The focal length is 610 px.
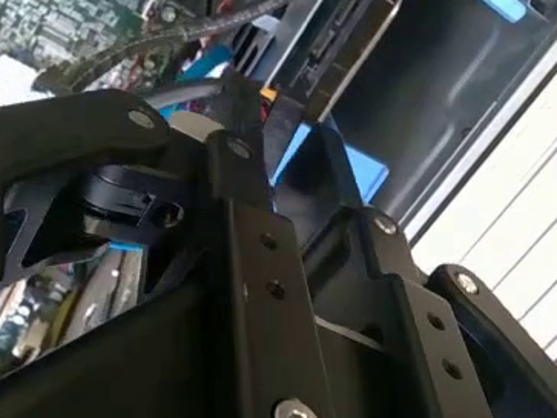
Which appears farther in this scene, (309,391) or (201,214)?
(201,214)

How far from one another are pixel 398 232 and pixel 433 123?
0.126 metres

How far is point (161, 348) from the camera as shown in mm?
78

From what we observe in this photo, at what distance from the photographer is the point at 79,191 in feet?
0.334

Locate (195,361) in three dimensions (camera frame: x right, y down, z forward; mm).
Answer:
(-11, 19, 79)

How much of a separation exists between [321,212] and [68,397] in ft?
0.263

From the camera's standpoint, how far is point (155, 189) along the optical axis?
0.349 feet

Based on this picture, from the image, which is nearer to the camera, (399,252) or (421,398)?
(421,398)

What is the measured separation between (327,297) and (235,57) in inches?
6.61

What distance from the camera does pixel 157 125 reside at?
0.111m

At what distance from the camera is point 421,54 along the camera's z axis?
273 millimetres

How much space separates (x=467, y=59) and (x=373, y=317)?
0.167 meters

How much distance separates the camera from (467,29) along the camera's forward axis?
249mm

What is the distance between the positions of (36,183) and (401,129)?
0.649 feet

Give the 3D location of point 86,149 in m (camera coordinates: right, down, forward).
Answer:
(-0.030, -0.009, 0.095)

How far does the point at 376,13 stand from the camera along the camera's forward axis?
0.199 metres

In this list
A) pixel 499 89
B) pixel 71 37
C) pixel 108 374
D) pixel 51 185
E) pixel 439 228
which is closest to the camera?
pixel 108 374

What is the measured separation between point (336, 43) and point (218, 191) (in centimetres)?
11.8

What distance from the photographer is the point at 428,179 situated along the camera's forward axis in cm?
22.6

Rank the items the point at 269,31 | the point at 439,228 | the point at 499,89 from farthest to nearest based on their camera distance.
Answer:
the point at 439,228, the point at 269,31, the point at 499,89

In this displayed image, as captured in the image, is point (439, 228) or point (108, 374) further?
point (439, 228)

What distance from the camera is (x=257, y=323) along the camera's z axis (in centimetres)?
7.8

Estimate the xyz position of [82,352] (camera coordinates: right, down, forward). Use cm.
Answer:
(-2.3, 1.7, 7.1)
